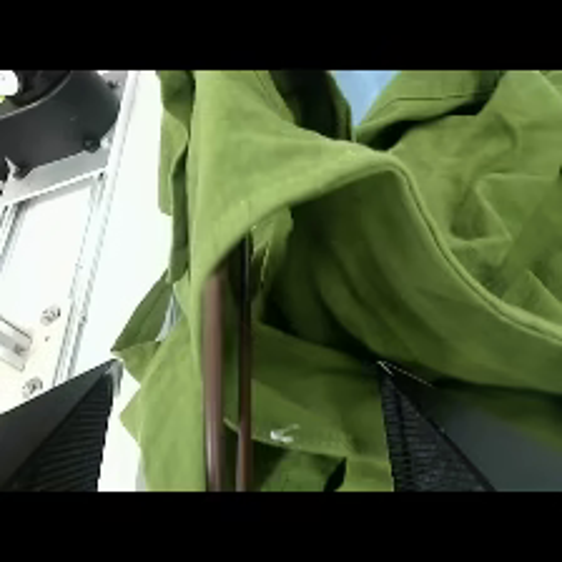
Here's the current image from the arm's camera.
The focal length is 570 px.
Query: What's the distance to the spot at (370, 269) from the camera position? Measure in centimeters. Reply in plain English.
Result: Seen from the camera, the spot at (370, 269) lies at a depth of 20.9cm.
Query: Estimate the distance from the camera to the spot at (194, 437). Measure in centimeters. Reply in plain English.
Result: The spot at (194, 437) has a depth from the camera of 35.7cm.
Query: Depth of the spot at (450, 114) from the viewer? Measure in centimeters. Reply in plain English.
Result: From the lens, the spot at (450, 114) is about 37.8cm away.
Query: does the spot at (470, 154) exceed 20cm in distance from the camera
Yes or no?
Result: yes
